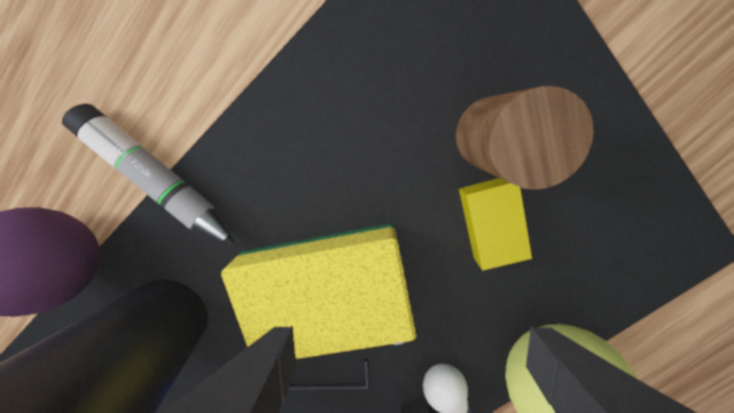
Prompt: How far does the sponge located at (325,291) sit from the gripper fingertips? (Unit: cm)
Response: Distance from the fingertips to the sponge located at (325,291): 8.6 centimetres.

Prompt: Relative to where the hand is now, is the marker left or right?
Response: Horizontally, the marker is offset from the gripper to the left.

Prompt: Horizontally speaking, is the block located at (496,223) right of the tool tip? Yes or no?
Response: yes

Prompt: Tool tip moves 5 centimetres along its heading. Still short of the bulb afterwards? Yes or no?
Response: yes

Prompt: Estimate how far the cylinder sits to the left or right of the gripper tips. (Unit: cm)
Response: The sideways correction needed to align the end effector with the cylinder is 4.8 centimetres to the right.

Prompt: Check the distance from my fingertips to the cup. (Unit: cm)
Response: The cup is located 13.8 centimetres from the end effector's fingertips.

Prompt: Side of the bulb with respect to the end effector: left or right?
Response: In this image, the bulb sits on the gripper's right.

